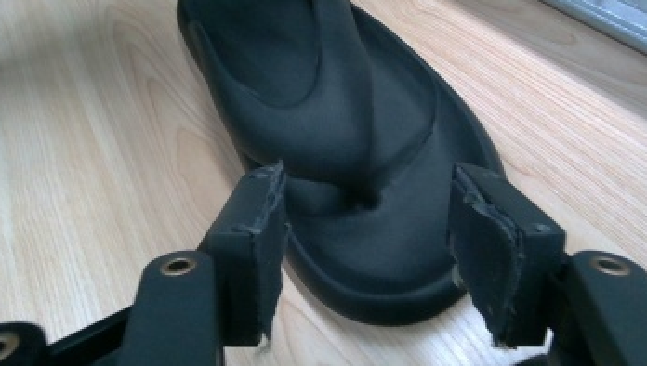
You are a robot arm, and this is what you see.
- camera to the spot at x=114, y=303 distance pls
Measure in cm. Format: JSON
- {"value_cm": 19.0}
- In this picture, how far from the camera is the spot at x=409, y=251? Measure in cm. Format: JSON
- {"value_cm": 17.0}
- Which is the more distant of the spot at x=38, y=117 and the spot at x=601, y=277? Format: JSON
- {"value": "spot at x=38, y=117"}
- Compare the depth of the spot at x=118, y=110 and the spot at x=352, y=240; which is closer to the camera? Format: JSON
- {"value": "spot at x=352, y=240"}
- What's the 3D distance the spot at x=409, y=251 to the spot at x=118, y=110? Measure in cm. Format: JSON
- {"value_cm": 20.9}
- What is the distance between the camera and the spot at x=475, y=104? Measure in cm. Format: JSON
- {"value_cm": 21.8}
